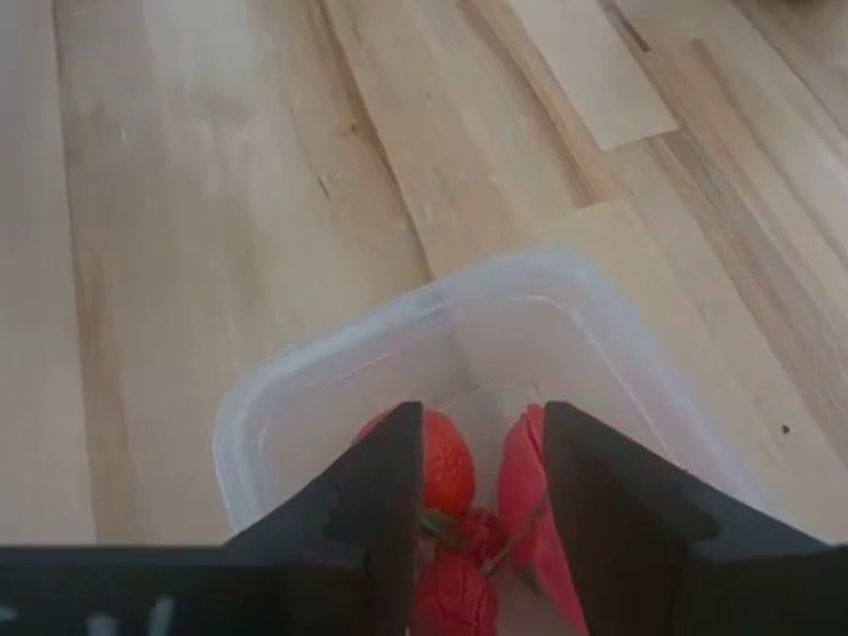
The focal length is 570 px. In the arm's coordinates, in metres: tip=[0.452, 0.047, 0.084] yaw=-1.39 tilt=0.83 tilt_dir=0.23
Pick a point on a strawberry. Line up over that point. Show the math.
Strawberry: at (454, 594)
Spot straight below the gripper: (486, 487)
Gap right in the picture ≈ -0.009 m
Gap up in the picture ≈ -0.029 m
Picture right, in the arm's axes = (cos(yaw), sin(yaw)) = (cos(-1.39), sin(-1.39)) = (0.180, -0.984)
Picture up, in the arm's axes = (-sin(yaw), cos(yaw)) = (0.984, 0.180)
Move = gap right × picture right + gap up × picture up = -0.009 × (0.180, -0.984) + (-0.029) × (0.984, 0.180) = (-0.030, 0.004) m
Goal = tip + move = (0.452, 0.047) + (-0.030, 0.004) = (0.422, 0.051) m
Length of the move = √((-0.030)² + 0.004²) = 0.030 m
Lined up before moving (within 0.02 m)? 0.030 ≥ 0.02, so no
